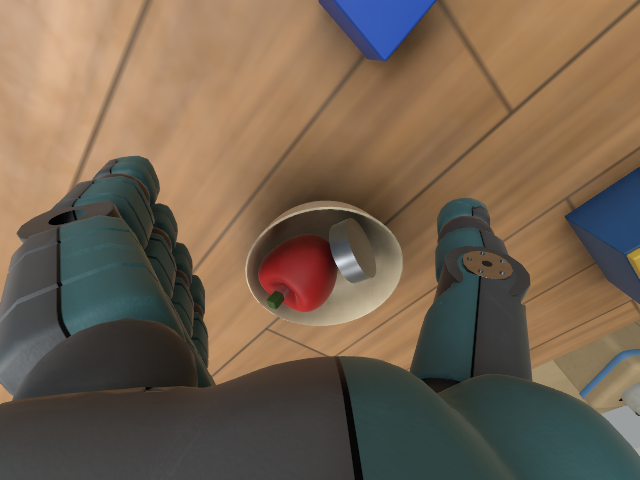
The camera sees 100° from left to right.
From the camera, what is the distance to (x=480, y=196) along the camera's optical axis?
281mm

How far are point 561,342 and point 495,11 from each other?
508mm

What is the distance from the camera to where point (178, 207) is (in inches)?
10.53

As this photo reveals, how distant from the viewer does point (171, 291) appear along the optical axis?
123mm

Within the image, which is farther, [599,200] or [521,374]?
[599,200]

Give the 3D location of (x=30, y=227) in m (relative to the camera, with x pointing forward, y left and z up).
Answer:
(0.080, 0.086, 0.004)

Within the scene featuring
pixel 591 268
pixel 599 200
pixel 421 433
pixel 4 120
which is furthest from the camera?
pixel 591 268

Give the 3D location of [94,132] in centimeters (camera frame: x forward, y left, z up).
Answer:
(22.4, 18.8, 9.0)

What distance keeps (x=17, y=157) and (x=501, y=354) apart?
0.365 metres

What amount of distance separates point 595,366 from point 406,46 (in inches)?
31.22

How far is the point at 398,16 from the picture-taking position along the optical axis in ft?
0.497

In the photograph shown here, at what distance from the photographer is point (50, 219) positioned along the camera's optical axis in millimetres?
89

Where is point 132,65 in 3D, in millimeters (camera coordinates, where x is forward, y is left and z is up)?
(199, 139, 130)

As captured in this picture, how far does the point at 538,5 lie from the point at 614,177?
7.83 inches

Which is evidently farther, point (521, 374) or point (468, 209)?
point (468, 209)

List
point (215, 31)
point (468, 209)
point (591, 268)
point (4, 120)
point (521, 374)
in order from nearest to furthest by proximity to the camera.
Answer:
point (521, 374) → point (468, 209) → point (215, 31) → point (4, 120) → point (591, 268)

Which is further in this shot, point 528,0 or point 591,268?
point 591,268

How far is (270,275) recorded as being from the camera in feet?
0.788

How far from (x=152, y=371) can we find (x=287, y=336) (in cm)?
37.4

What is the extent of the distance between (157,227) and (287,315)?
181mm

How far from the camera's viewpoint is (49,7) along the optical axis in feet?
0.586

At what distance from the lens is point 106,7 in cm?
18.0

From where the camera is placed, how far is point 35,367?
1.64 inches
